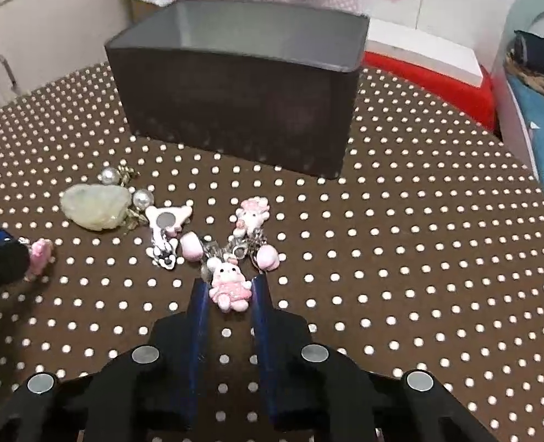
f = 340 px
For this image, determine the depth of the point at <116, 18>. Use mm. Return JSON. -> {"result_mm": 825}
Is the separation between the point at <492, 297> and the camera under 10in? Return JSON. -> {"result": true}
